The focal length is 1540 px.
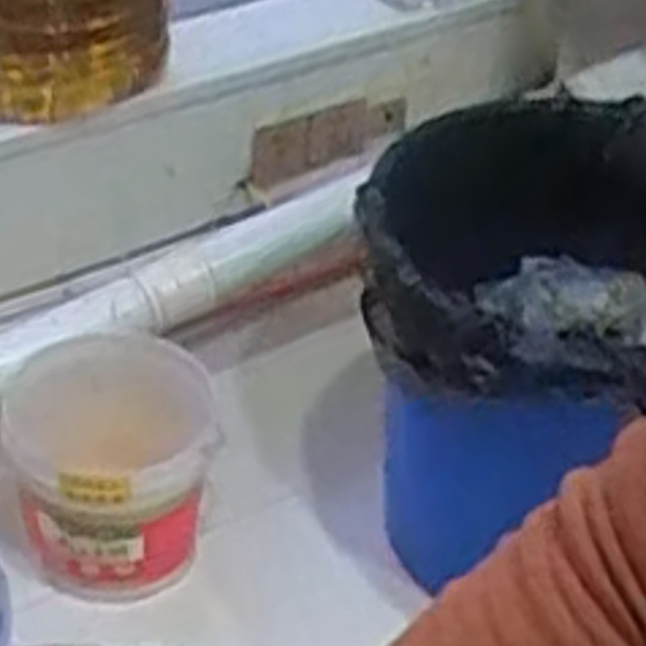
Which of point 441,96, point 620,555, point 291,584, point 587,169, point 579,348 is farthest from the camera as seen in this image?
point 441,96

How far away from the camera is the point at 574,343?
1.361 metres

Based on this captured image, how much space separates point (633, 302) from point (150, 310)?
0.563 meters

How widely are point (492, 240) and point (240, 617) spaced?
53.5 centimetres

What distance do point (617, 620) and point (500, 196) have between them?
1240mm

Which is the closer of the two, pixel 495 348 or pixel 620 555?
pixel 620 555

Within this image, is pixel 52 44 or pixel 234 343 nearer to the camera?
pixel 52 44

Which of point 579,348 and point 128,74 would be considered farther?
point 128,74

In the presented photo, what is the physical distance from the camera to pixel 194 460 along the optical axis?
1.622 metres

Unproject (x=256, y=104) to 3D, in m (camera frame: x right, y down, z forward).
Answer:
(-0.086, -0.280, 1.981)

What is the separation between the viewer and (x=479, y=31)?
2.075 meters

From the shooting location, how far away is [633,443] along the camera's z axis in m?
0.394

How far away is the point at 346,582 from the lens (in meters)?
1.960

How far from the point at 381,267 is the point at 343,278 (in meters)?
0.672

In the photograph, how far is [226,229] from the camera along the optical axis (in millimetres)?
1937

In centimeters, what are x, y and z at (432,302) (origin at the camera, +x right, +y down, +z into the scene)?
(10.0, -1.9, 142.7)

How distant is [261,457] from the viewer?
6.389ft

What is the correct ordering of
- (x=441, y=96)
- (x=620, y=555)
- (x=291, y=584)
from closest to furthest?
(x=620, y=555)
(x=291, y=584)
(x=441, y=96)

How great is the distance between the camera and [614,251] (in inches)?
73.83

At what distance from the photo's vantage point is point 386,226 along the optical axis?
149.6 centimetres

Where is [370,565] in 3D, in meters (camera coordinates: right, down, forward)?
(0.060, 0.309, 1.970)

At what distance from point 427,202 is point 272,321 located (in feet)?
1.892

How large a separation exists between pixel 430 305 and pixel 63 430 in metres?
0.548
